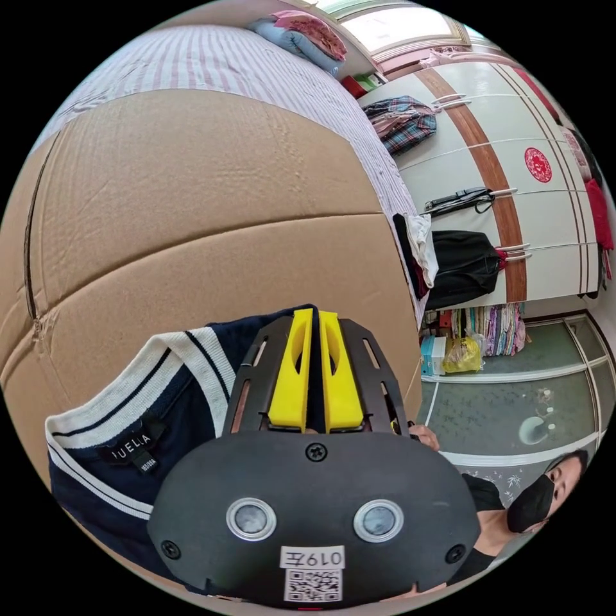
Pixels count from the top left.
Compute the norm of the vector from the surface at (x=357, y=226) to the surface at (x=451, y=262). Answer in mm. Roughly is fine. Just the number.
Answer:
1897
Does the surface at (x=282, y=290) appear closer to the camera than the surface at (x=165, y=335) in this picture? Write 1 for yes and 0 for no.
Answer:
0
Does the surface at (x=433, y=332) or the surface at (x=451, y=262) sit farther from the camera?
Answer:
surface at (x=433, y=332)
